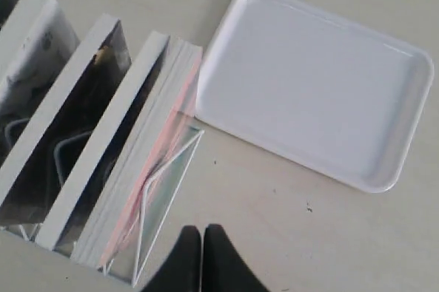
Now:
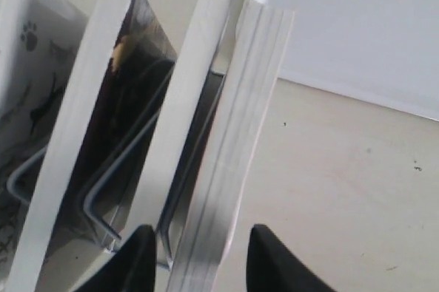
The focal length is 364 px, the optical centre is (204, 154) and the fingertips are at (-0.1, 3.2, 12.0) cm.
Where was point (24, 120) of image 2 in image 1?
[27, 91]
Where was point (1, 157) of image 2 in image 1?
[8, 107]
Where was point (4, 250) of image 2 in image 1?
out of view
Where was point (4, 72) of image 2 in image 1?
[27, 54]
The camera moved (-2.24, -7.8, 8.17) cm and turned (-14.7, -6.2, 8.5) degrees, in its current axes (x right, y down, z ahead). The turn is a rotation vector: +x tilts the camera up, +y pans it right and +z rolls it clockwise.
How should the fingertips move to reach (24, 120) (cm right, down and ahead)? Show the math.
Match in image 1: (27, 91)
Lens distortion: small
With the camera's turn undone = (27, 91) rotated by (14.7, 6.2, -8.5) degrees = (49, 20)
Shift in y = 20 - 120 = -100 px
Pixels from centre = 20 - 154 = -134 px
Depth = (focal length × move down - pixels from centre × move ahead) / shift = (364 × (-7.8) - (-134) × 8.17) / (-100) = (-2839.2 - (-1094.78)) / (-100) = -1744.42 / (-100) = 17.4 cm
Right of the camera = (x - centre x) × depth / focal length = (24 - 204) × 17.4 / 364 = -8.6 cm
Down from the camera = (y - centre y) × depth / focal length = (120 - 154) × 17.4 / 364 = -1.6 cm
Offset = (right, down, depth) - fingertips = (-8.6, -1.6, 17.4) - (-0.1, 3.2, 12.0) = (-8.5, -4.8, 5.4) cm
Between the fingers? no
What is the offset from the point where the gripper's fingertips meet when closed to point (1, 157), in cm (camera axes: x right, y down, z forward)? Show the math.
Match in image 1: (8, 107)
Lens distortion: small
With the camera's turn undone = (8, 107) rotated by (14.7, 6.2, -8.5) degrees = (35, 40)
Shift in y = 40 - 157 = -117 px
Pixels from centre = 40 - 154 = -114 px
Depth = (focal length × move down - pixels from centre × move ahead) / shift = (364 × (-7.8) - (-114) × 8.17) / (-117) = (-2839.2 - (-931.38)) / (-117) = -1907.82 / (-117) = 16.3 cm
Right of the camera = (x - centre x) × depth / focal length = (1 - 204) × 16.3 / 364 = -9.1 cm
Down from the camera = (y - centre y) × depth / focal length = (157 - 154) × 16.3 / 364 = 0.1 cm
Offset = (right, down, depth) - fingertips = (-9.1, 0.1, 16.3) - (-0.1, 3.2, 12.0) = (-9.0, -3.1, 4.3) cm
Between the fingers? no
